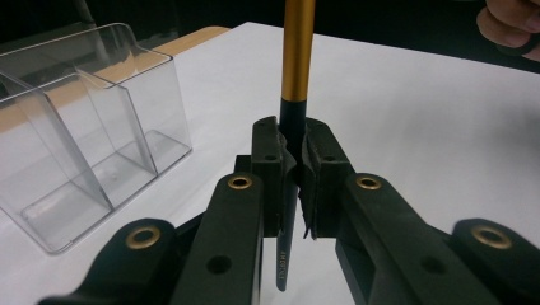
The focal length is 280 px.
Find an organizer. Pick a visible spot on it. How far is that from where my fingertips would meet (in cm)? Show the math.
Where the fingertips would meet: pixel (282, 140), depth ≈ 10.8 cm
Organizer: pixel (94, 135), depth ≈ 16.6 cm
Ahead = object depth - fingertip depth = 16.6 - 10.8 = 5.8 cm
Right of the fingertips ≈ -11.1 cm
Down from the fingertips ≈ -0.6 cm
Straight-line distance = sqrt(ahead^2 + right^2 + down^2) = sqrt(5.8^2 + (-11.1)^2 + (-0.6)^2) = 12.5 cm
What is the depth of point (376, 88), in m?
0.347
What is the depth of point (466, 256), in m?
0.057
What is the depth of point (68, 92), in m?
0.144
